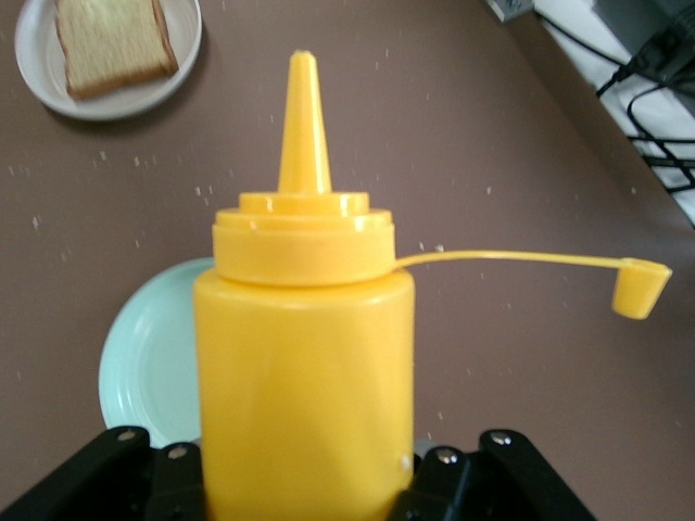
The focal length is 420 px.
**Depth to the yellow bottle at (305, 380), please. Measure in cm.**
7.9

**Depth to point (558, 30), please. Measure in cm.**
44.4

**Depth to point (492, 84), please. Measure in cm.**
43.4

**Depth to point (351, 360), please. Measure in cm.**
8.1

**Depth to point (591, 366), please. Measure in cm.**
37.5

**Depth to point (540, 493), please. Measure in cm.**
8.4

